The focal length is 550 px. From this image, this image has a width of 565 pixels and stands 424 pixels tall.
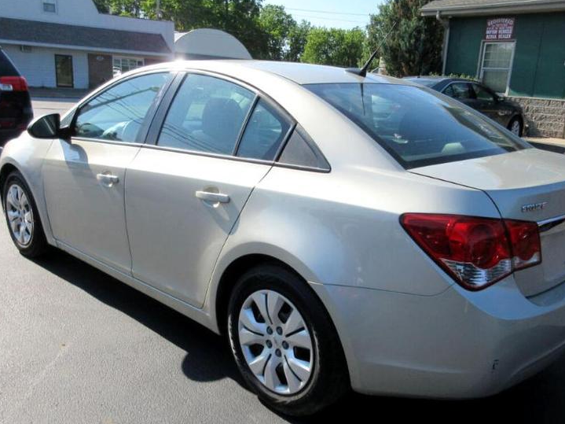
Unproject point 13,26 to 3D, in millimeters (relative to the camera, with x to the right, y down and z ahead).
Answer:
(-16989, -11721, 36305)

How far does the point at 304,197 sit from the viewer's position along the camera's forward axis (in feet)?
7.71

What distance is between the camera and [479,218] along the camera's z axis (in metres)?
1.98

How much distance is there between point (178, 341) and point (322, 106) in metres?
1.68

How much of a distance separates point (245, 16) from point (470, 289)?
2837 inches

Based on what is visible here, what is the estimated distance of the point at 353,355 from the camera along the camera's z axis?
2204 millimetres

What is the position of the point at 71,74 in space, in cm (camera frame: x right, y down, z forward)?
(-1415, -924, 3830)

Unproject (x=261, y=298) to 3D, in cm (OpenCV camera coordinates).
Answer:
(-10, 40, 253)

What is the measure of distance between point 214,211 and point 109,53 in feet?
130

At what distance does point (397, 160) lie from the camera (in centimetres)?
230

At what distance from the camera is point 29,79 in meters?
36.5

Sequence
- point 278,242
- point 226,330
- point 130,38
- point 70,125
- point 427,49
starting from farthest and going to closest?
point 130,38, point 427,49, point 70,125, point 226,330, point 278,242

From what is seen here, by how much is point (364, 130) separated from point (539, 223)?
2.72 ft

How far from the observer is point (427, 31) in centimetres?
1981

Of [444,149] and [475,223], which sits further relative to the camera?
[444,149]

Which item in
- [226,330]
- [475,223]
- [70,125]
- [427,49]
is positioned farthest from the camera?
[427,49]

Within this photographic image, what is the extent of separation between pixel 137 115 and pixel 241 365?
5.49 ft

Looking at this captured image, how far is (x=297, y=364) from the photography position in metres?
2.44

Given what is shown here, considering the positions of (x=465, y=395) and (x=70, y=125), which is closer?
(x=465, y=395)

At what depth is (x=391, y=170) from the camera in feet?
7.33

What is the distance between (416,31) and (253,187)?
1893 cm

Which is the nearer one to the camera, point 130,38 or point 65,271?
point 65,271

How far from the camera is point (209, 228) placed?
2.74 meters
